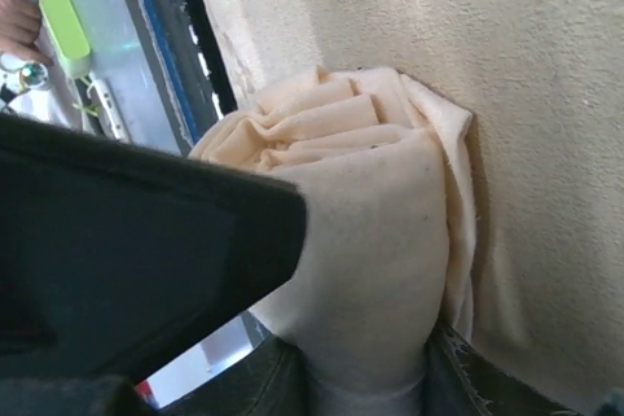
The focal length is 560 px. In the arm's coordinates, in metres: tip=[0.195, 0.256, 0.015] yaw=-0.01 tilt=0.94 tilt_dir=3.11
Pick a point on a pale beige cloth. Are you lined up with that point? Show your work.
Pale beige cloth: pixel (348, 132)
Going straight down, the gripper lands at: (420, 289)
Offset right in the picture: about -0.008 m
Offset up in the picture: about 0.055 m
Picture right, in the arm's axes = (cos(yaw), sin(yaw)) = (cos(-0.01), sin(-0.01)) = (1.000, -0.010)
Picture up, in the arm's axes = (-sin(yaw), cos(yaw)) = (0.010, 1.000)
Move = offset right * picture right + offset up * picture up = -0.008 * (1.000, -0.010) + 0.055 * (0.010, 1.000) = (-0.007, 0.055) m
Goal = tip + move = (0.195, 0.256) + (-0.007, 0.055) = (0.188, 0.311) m
Distance to move = sqrt((-0.007)^2 + 0.055^2) = 0.055 m
Lined up (within 0.02 m)? 0.055 >= 0.02, so no
